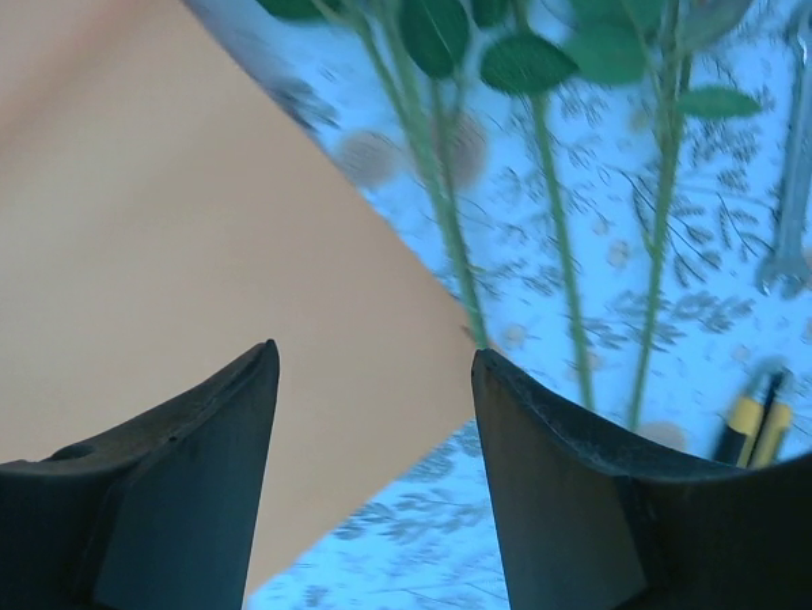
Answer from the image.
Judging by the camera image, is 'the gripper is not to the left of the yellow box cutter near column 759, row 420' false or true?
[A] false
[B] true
A
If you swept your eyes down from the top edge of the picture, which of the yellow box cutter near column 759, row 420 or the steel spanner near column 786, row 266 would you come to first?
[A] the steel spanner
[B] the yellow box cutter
A
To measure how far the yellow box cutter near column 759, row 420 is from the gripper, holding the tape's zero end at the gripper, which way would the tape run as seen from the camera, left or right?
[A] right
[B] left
A
